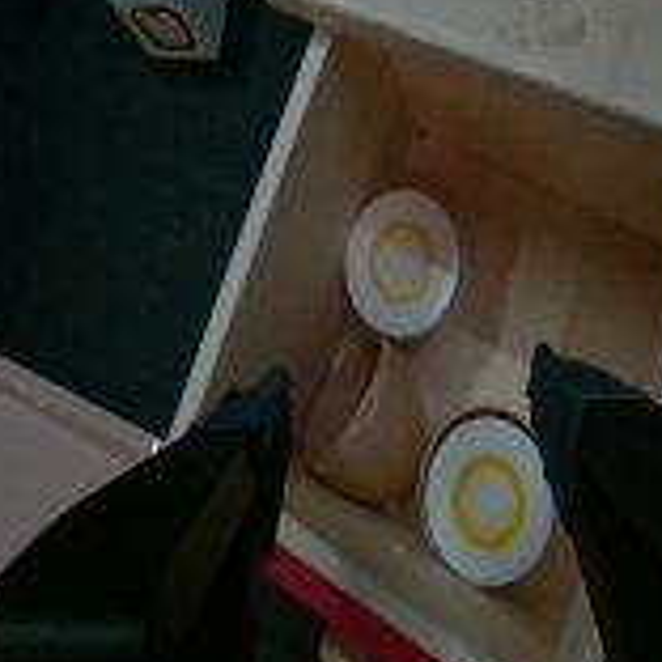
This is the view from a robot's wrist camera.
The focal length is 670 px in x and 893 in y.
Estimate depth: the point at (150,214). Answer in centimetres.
28.4 cm
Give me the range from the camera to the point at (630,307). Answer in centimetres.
21.2 cm
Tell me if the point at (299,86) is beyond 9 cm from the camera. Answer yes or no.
yes
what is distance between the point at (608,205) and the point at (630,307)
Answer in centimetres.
2.6 cm
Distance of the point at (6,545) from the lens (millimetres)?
272 mm
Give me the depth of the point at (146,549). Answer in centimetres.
8.5 cm
